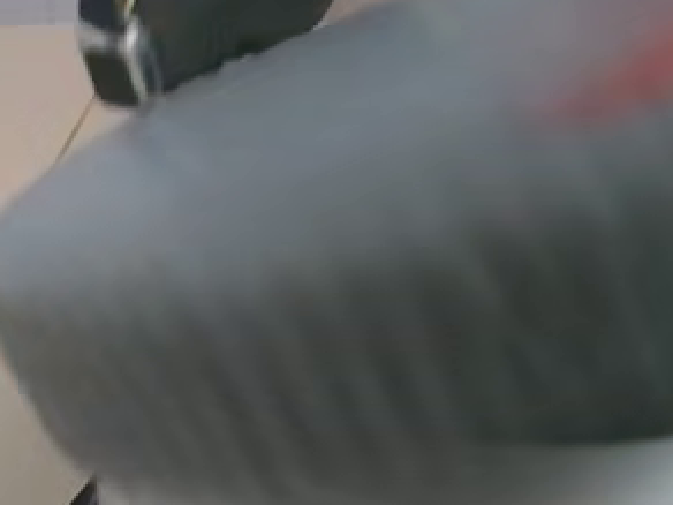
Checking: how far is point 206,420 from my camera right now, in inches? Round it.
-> 4 inches.
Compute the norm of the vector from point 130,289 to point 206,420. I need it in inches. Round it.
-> 1 inch.
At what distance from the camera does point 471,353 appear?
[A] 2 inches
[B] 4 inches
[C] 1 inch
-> B
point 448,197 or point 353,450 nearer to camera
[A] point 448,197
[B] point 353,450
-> B
